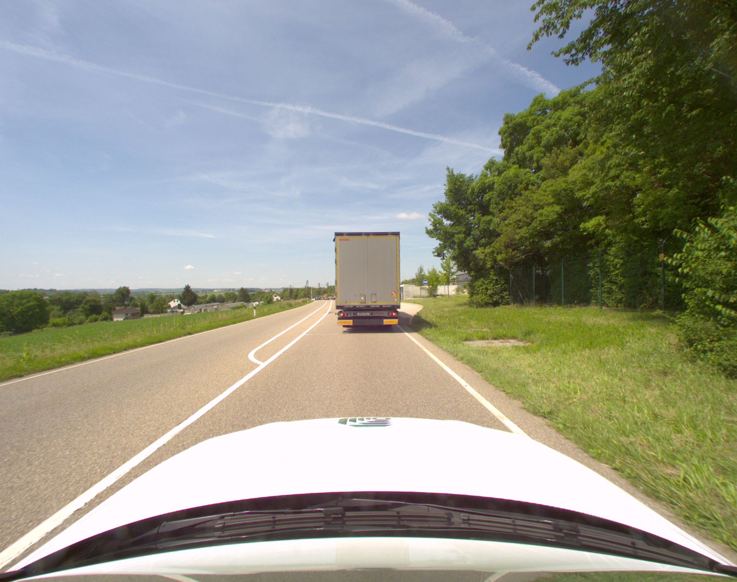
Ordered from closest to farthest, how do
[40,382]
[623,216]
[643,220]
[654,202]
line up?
[40,382], [654,202], [643,220], [623,216]

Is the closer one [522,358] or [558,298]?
[522,358]

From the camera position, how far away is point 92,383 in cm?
591

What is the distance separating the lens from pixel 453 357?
7.73 metres

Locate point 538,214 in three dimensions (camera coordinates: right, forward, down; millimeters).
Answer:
(7851, 15246, -3496)

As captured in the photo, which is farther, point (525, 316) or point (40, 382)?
point (525, 316)

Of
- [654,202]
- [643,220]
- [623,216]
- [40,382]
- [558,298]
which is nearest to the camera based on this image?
[40,382]

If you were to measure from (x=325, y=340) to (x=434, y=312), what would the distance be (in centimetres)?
1226

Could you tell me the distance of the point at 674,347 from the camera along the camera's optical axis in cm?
645

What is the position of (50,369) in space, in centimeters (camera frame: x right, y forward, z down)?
(-750, 742, 183)

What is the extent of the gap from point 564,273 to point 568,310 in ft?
11.0

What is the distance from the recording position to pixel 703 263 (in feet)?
19.2

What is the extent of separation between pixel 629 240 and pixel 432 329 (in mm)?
8627

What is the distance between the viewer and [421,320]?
16.7 meters

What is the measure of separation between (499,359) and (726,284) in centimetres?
373

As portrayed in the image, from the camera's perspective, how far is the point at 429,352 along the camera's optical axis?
8400 millimetres

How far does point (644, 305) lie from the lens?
43.2 ft

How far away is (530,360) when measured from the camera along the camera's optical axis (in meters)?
6.66

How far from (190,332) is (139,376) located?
8827 millimetres

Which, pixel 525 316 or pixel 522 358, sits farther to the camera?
pixel 525 316

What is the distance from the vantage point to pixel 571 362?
6.17 metres

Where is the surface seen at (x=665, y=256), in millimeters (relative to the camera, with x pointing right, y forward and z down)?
(5751, 6462, -651)

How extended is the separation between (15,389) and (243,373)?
156 inches
